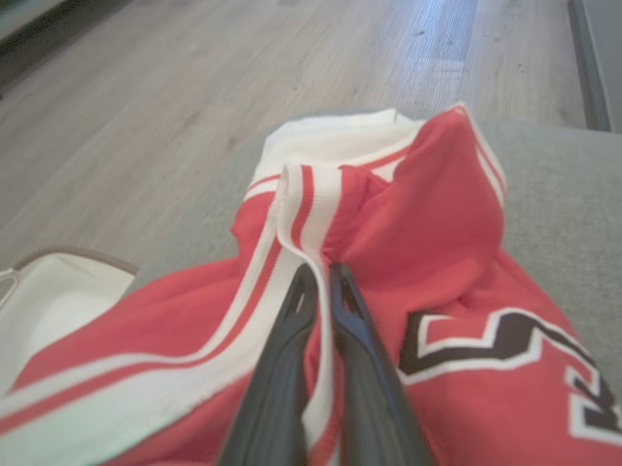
[request] Is it the case that point (162, 188) is closer to the camera than point (82, 61)?
[reply] Yep.
[request] Point (30, 152) — depth? [cm] Just the number.
[reply] 93.3
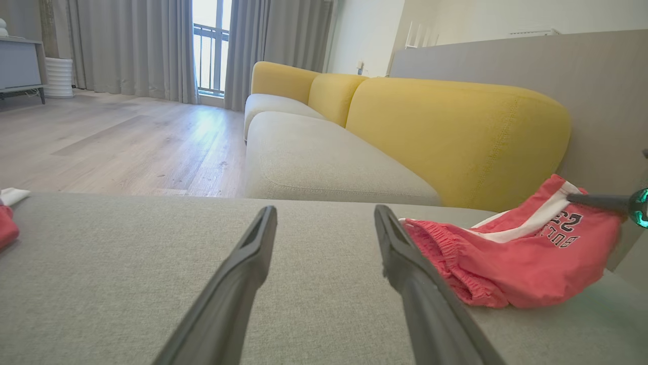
[request] Is it the case that point (437, 227) is closer to the camera than point (126, 143)?
[reply] Yep.
[request] Point (108, 133) — depth? [cm] Just the number.
[reply] 165.6
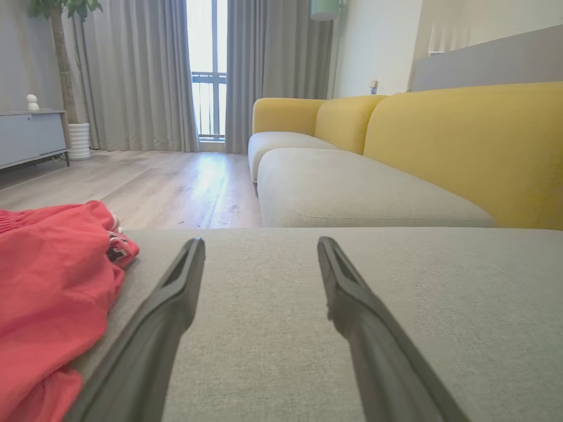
[request] Is it the case that point (62, 328) is closer to the camera than point (80, 181)?
[reply] Yep.
[request] Point (436, 281) — depth? [cm] Just the number.
[reply] 34.1
